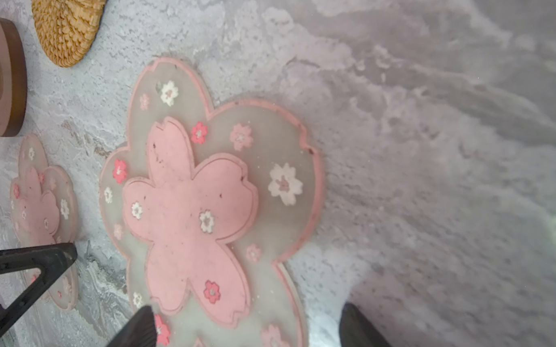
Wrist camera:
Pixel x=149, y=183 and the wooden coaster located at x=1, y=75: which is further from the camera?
The wooden coaster located at x=1, y=75.
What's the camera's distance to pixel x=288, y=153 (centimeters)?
10.3 cm.
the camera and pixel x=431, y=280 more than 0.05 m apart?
Yep.
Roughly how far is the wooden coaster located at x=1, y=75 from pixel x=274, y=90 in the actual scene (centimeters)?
31.1 cm.
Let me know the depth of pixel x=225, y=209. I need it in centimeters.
12.1 cm.
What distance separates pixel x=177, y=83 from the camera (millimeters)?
129 mm.
